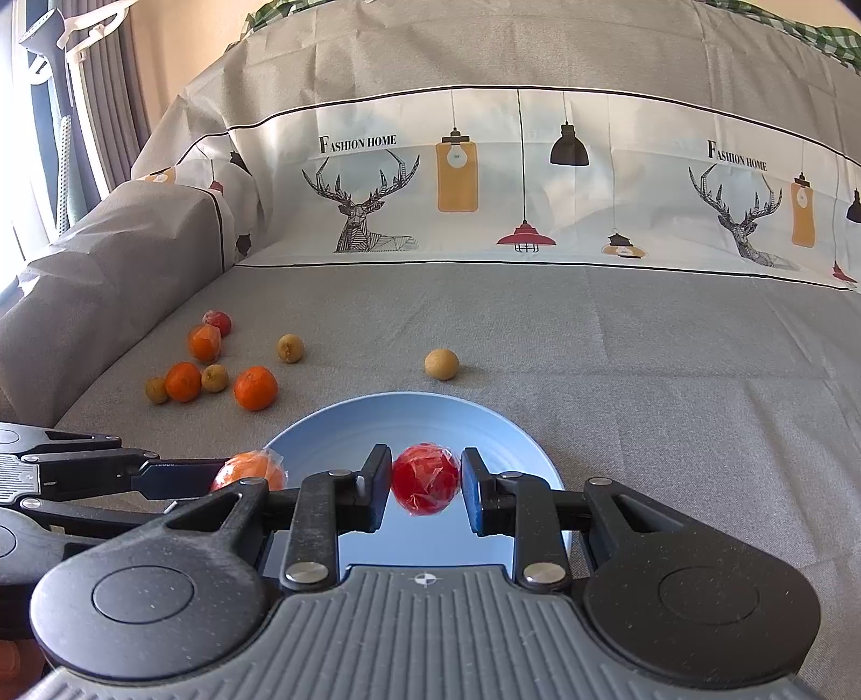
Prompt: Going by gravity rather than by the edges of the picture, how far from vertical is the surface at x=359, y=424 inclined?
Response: 45 degrees

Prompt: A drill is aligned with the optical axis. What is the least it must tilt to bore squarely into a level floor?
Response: 52 degrees

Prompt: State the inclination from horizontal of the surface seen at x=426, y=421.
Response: 43 degrees

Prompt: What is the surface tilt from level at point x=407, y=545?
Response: 1 degree

